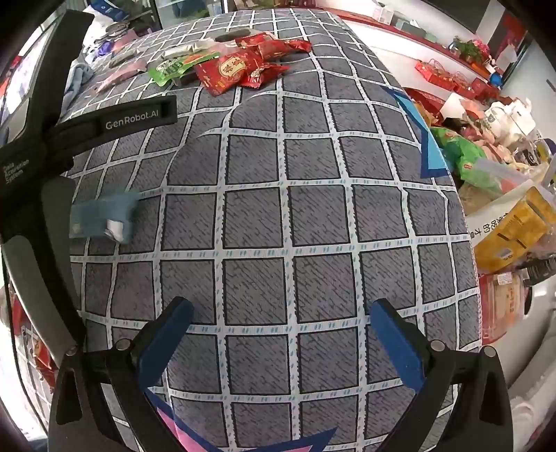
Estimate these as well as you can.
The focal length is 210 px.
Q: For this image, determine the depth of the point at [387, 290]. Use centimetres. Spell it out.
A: twelve centimetres
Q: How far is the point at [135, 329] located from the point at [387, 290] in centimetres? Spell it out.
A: sixteen centimetres
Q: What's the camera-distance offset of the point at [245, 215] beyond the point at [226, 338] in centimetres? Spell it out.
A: two centimetres
